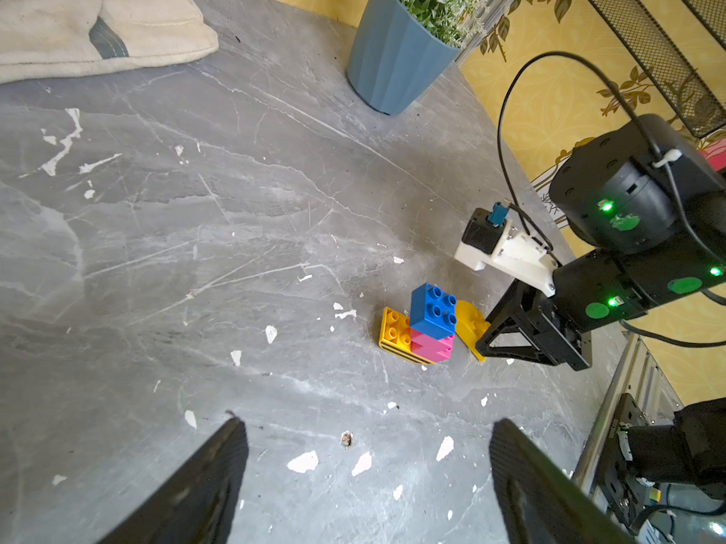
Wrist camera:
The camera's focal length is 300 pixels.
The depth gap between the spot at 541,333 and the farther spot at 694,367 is 0.344 m.
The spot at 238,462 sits 0.093 m from the camera.
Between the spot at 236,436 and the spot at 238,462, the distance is 0.009 m.
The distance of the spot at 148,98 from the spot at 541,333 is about 0.383 m.
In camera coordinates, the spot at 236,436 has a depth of 0.091 m.
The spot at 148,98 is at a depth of 0.261 m.
